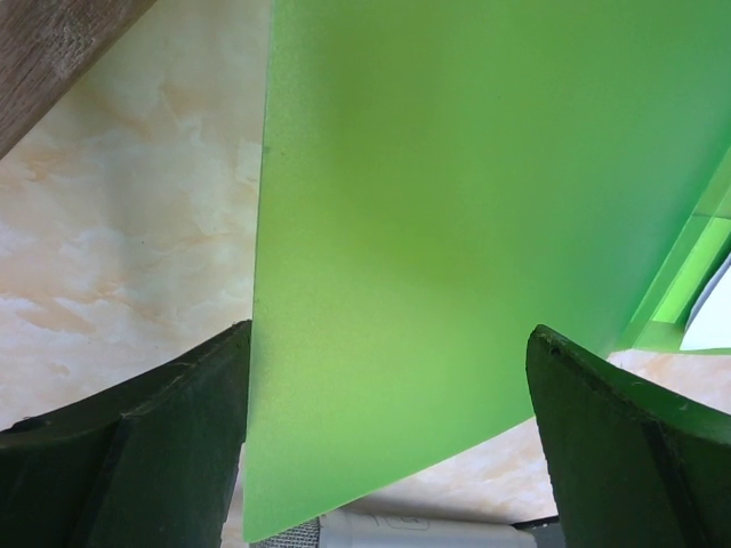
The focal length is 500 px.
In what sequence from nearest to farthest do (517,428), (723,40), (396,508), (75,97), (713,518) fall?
(713,518) → (75,97) → (723,40) → (517,428) → (396,508)

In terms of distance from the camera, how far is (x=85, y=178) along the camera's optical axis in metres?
0.187

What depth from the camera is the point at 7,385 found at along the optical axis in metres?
0.234

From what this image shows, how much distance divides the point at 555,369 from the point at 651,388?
0.096 feet

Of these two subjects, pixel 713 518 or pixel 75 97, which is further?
pixel 75 97

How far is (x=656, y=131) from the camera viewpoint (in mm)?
212

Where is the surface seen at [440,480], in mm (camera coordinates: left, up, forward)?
(-53, -146, 346)

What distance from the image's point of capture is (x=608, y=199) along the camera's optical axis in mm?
226

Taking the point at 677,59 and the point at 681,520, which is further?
the point at 677,59

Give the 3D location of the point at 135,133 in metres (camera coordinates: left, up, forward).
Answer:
(0.083, 0.051, 0.181)

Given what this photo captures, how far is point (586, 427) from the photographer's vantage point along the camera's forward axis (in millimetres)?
100

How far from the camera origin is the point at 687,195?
0.240 metres

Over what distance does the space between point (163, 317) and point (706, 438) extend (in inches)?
8.41

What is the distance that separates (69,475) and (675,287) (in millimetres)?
302

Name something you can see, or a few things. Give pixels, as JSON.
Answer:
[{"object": "cover", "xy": [470, 194]}]

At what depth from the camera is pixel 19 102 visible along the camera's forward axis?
148 mm

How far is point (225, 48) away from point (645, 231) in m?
0.214

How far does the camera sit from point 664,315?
0.286 metres
